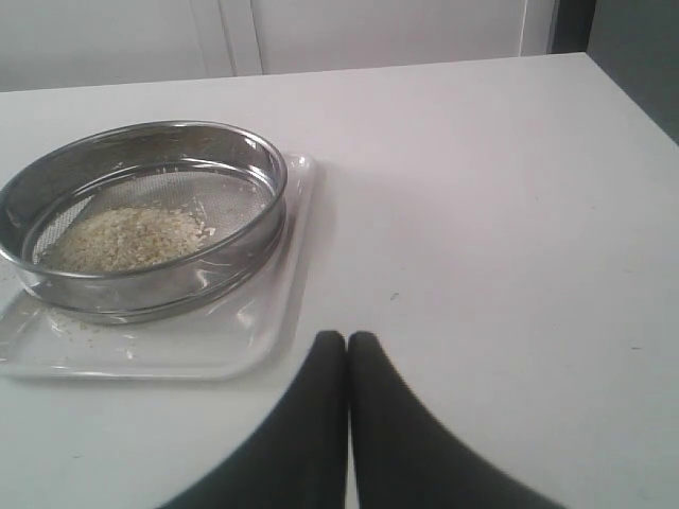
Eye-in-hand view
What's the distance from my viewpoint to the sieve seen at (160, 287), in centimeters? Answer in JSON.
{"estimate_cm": 32.8}
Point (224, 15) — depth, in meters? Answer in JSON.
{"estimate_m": 0.826}
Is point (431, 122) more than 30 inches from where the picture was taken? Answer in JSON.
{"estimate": false}
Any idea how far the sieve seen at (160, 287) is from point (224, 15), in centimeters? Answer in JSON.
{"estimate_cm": 62.8}
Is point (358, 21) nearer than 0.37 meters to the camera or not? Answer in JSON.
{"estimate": false}
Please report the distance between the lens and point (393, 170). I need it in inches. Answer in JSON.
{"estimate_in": 18.6}
